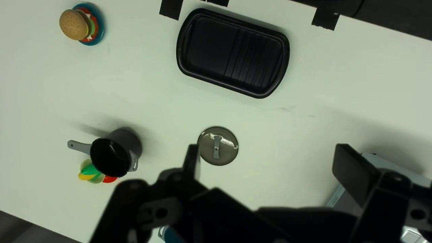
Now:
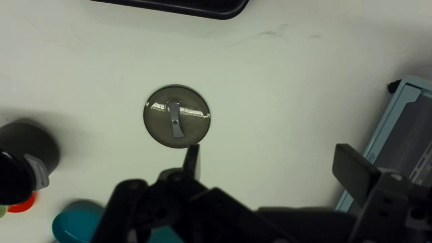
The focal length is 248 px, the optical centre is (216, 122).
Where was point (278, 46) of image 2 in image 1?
[288, 117]
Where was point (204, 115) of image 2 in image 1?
[234, 147]
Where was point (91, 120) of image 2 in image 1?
[165, 136]
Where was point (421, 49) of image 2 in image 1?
[379, 136]
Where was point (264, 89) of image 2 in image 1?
[275, 140]
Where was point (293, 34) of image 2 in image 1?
[298, 112]
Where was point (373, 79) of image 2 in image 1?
hidden
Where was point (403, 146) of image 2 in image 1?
hidden
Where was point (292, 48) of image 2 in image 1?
[296, 120]
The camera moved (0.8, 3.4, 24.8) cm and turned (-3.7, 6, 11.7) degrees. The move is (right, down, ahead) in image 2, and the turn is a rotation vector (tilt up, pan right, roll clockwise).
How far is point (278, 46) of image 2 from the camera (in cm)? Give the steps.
Same point in image 1: (288, 117)
Lens distortion: small
With the camera's turn undone = (288, 117) rotated by (3.7, -6, -11.7) degrees = (257, 90)
Shift in y = 90 - 46 = 44 px
Pixels from centre = 90 - 122 = -32 px
Depth = (focal length * move down - pixels from centre * move ahead) / shift = (248 * 3.4 - (-32) * 24.8) / 44 = (843.2 - (-793.6)) / 44 = 1636.8 / 44 = 37.2 cm
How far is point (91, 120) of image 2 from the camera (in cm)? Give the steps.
Same point in image 1: (165, 136)
Lens distortion: small
With the camera's turn undone = (165, 136) rotated by (3.7, -6, -11.7) degrees = (140, 133)
Shift in x = 140 - 91 = 49 px
Pixels from centre = 140 - 216 = -76 px
Depth = (focal length * move right - pixels from centre * move ahead) / shift = (248 * 0.8 - (-76) * 24.8) / 49 = (198.4 - (-1884.8)) / 49 = 2083.2 / 49 = 42.5 cm
